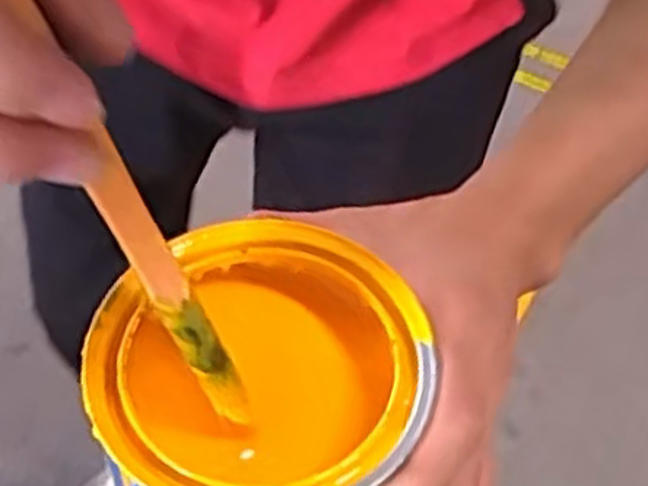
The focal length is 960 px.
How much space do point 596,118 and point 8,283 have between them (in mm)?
1147

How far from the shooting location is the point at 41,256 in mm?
721

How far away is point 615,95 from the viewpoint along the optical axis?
1.309ft

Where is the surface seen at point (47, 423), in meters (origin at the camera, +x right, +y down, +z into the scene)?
(-0.369, 0.241, 1.246)

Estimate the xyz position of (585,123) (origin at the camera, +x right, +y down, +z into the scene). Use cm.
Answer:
(10.2, -4.7, 38.7)

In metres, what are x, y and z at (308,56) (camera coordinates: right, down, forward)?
(-0.010, -0.112, 0.576)

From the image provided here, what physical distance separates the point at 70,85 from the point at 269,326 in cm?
16.1

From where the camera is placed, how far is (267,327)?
0.335 m

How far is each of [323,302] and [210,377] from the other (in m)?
0.073

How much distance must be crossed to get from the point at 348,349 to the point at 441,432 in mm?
59

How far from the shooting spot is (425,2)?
548 millimetres

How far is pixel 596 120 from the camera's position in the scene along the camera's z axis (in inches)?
15.36

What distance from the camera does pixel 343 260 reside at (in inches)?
12.76

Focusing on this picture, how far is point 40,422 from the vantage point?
4.087ft

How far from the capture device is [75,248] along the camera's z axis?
0.709 metres

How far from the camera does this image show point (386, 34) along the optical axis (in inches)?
22.16

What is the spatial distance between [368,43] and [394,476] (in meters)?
0.344
